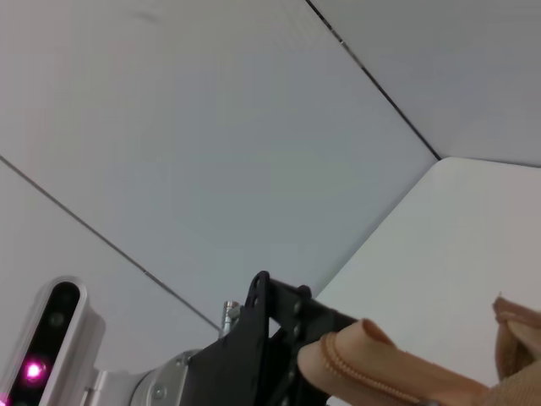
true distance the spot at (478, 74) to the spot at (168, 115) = 36.1 centimetres.
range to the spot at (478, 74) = 53.9 centimetres.
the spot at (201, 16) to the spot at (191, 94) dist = 9.4 centimetres.
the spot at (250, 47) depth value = 65.8 centimetres.
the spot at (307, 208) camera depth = 72.3 centimetres.
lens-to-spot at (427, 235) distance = 65.4 centimetres.
